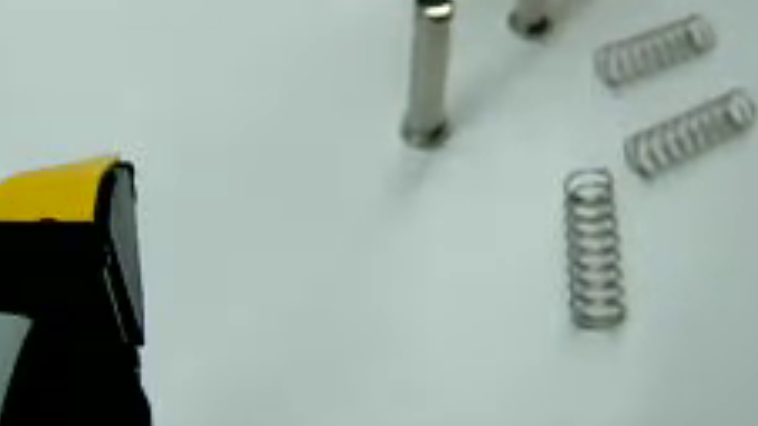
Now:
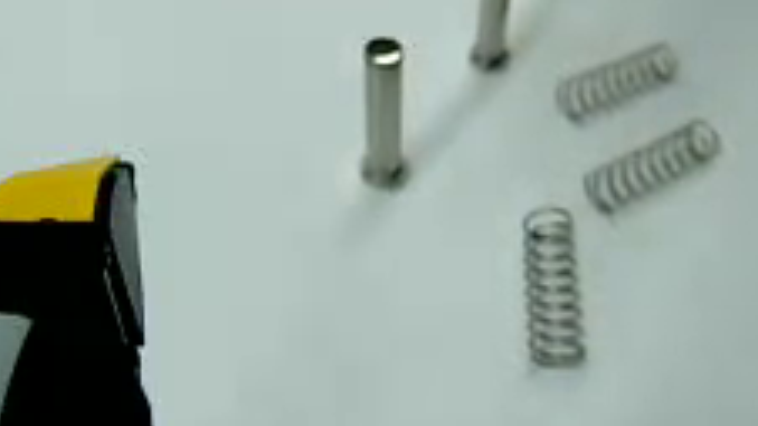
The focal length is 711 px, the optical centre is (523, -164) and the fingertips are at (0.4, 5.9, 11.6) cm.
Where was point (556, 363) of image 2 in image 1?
[596, 324]
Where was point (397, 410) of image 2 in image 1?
[434, 371]
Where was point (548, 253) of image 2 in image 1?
[588, 214]
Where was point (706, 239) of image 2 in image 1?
[737, 207]
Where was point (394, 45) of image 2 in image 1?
out of view
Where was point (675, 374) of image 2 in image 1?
[711, 337]
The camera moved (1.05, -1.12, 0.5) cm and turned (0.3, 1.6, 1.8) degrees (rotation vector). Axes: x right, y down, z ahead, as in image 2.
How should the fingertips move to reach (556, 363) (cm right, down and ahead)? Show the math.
In image 1: (596, 324)
Lens distortion: too large to triangulate
Depth: about 16.2 cm
Right of the camera: about 1.0 cm
Down from the camera: about 15.0 cm
Offset = (right, down, depth) - fingertips = (1.0, 15.0, 16.2) - (0.4, 5.9, 11.6) = (0.6, 9.1, 4.6) cm
Between the fingers? no
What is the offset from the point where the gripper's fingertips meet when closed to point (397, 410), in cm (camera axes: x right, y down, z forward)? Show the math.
In image 1: (434, 371)
Lens distortion: too large to triangulate
Depth: about 14.2 cm
Right of the camera: about -3.4 cm
Down from the camera: about 15.4 cm
Offset = (right, down, depth) - fingertips = (-3.4, 15.4, 14.2) - (0.4, 5.9, 11.6) = (-3.8, 9.5, 2.6) cm
Between the fingers? no
